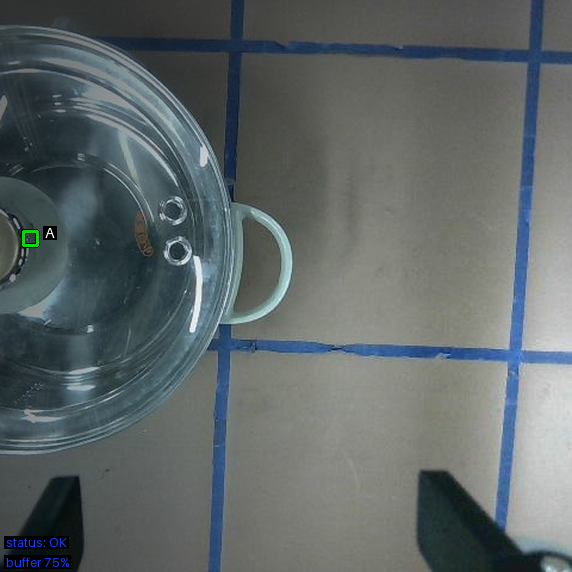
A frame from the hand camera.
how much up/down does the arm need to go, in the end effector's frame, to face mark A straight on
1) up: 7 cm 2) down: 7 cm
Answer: 1
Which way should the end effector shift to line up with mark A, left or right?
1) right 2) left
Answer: 2
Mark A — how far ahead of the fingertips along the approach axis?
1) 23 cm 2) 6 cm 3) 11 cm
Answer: 3
